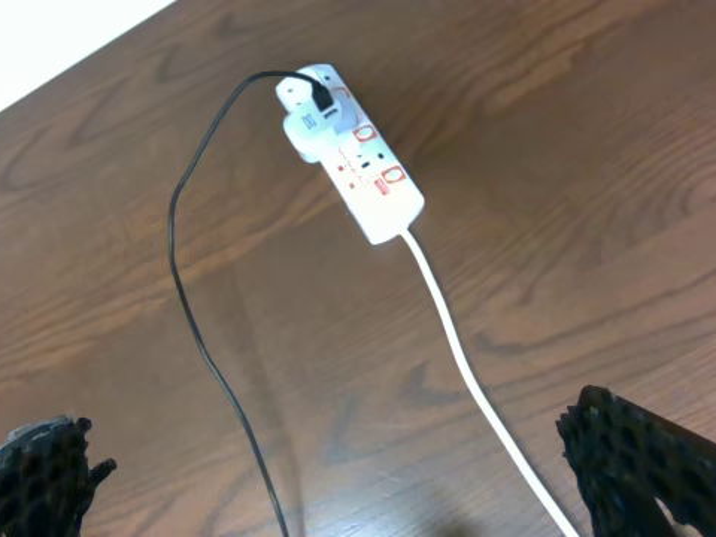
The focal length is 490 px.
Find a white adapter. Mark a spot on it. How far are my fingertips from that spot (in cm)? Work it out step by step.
Where the fingertips would meet: pixel (309, 444), depth ≈ 9.5 cm
White adapter: pixel (336, 139), depth ≈ 47.5 cm
Ahead = object depth - fingertip depth = 47.5 - 9.5 = 38.0 cm
Right of the fingertips ≈ 2.6 cm
Down from the fingertips ≈ -15.9 cm
Distance = √(ahead² + right² + down²) = √(38.0² + 2.6² + (-15.9)²) = 41.3 cm
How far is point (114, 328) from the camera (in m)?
0.520
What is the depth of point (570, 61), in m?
0.484
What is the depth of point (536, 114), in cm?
47.9
